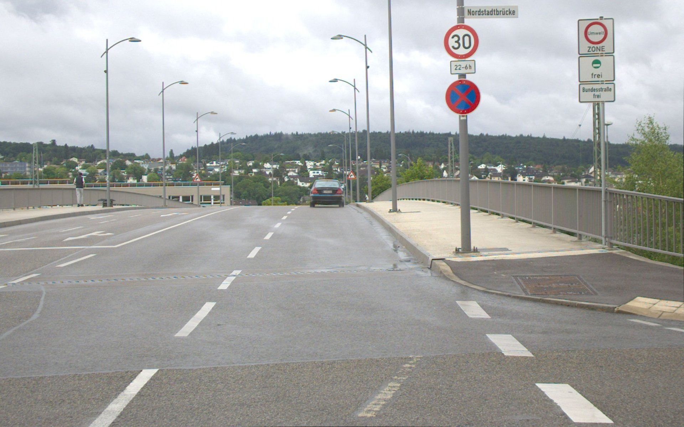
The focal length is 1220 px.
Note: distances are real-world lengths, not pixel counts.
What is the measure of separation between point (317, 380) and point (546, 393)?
5.86ft

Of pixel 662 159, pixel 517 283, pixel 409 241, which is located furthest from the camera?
pixel 662 159

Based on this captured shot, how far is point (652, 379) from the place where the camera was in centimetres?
991

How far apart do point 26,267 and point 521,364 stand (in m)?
12.4

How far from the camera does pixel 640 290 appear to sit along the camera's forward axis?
16257 millimetres

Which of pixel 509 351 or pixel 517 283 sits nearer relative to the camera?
pixel 509 351

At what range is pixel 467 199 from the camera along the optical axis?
141 ft

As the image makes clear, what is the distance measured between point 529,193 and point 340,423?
21962 mm

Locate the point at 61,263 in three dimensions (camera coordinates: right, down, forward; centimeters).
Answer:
(-496, 95, 2172)

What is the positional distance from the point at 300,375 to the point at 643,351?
11.9ft

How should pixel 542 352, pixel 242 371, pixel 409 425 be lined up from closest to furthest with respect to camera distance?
pixel 409 425, pixel 242 371, pixel 542 352

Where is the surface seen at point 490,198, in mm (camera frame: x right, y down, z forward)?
(4512, -310, 36678)

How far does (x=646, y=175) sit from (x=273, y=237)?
15.4 meters

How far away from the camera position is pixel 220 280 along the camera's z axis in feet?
58.4

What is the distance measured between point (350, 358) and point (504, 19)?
10.7m

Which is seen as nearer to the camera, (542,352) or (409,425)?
(409,425)

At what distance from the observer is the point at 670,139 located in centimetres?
3879

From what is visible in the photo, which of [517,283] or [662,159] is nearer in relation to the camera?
[517,283]

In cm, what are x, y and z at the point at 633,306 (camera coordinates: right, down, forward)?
(361, 119, 1503)

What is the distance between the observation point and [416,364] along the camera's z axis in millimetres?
10410

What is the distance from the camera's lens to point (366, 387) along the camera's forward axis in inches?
368

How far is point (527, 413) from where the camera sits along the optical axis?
823 centimetres

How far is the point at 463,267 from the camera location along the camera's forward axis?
18.4m
